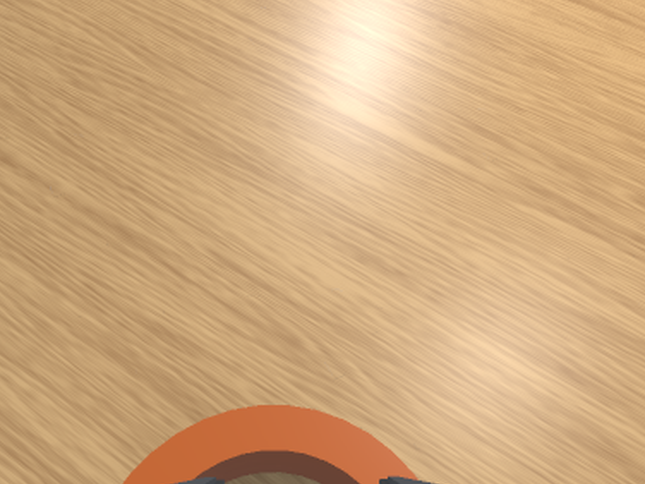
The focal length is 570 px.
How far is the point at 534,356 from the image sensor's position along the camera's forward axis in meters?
0.230

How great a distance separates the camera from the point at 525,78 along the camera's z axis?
1.143 feet

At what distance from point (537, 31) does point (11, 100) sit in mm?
317

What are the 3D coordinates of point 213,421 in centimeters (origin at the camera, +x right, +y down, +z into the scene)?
(-3.5, 5.7, 17.5)

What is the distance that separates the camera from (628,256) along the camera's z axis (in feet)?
0.883

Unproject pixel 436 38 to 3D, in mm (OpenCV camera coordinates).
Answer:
(70, -125, 365)

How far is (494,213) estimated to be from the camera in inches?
10.92

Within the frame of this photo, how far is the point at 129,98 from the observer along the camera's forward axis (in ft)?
0.990

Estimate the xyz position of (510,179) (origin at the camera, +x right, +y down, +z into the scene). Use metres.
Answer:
(0.095, -0.031, 0.293)

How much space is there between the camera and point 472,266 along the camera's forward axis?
256 millimetres

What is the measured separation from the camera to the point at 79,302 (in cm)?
22.3

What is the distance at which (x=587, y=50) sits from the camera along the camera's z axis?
373 millimetres

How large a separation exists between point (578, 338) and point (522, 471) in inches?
2.60

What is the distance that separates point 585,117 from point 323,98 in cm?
14.9

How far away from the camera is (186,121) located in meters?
0.296

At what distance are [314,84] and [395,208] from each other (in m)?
0.097
